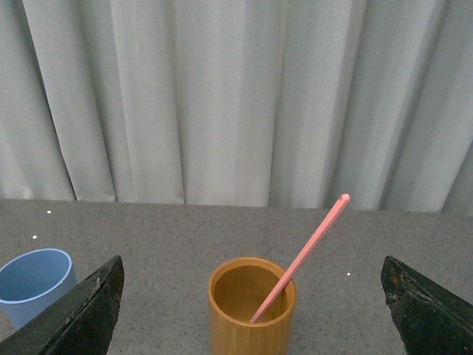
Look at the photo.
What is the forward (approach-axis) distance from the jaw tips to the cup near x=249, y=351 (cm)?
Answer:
9 centimetres.
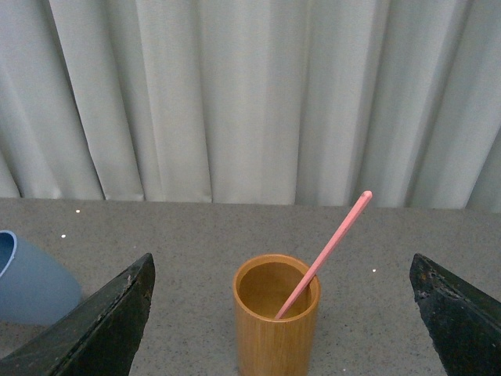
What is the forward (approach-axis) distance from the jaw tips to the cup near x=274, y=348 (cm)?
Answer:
9 centimetres.
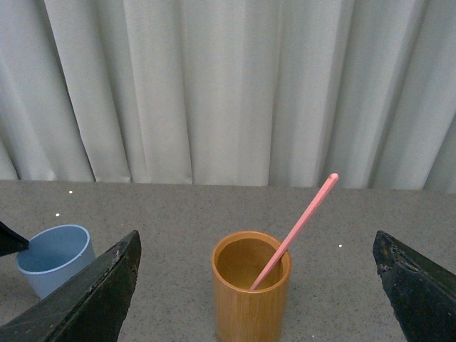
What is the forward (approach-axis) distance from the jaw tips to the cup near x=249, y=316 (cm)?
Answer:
9 centimetres.
